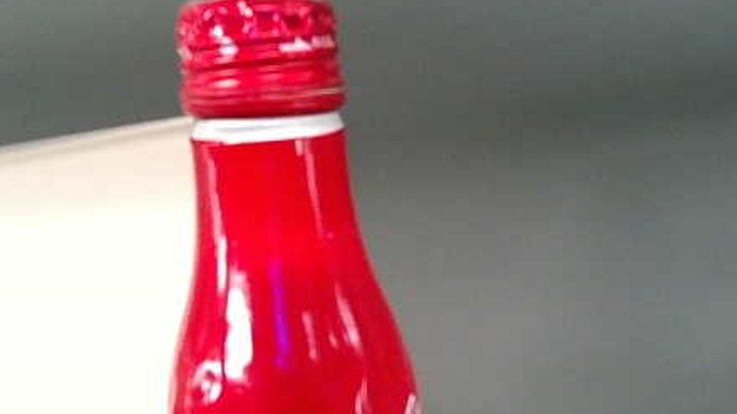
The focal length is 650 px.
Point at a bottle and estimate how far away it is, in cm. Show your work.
Location: (295, 409)
Endpoints: (181, 335), (399, 335)
Apparent span = 399 - 181 = 218 px
True span ≈ 3.9 cm
Distance from the camera = focal length * true span / apparent span = 650 * 3.9 / 218 = 11.6 cm
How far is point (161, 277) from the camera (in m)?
0.384
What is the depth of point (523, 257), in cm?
35.0
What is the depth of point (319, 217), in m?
0.107
